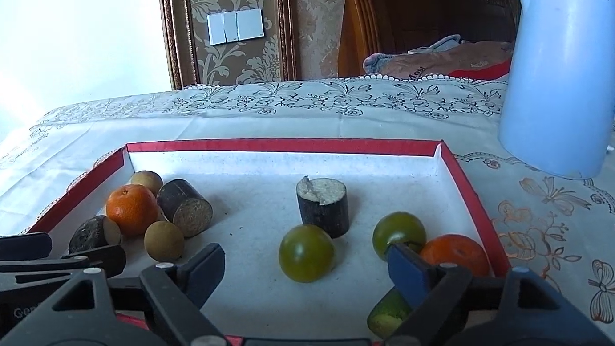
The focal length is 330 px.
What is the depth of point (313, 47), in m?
1.129
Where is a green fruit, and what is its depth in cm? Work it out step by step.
Position in the image: (307, 252)
Opposite edges: (306, 225), (306, 282)
Size in the image = 282 − 225 = 57 px
Real size ≈ 3.3 cm
Distance = focal length × real size / size in the image = 330 × 3.3 / 57 = 19.1 cm
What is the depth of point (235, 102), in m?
0.518
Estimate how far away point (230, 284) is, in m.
0.193
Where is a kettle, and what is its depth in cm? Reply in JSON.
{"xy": [564, 99], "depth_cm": 25.4}
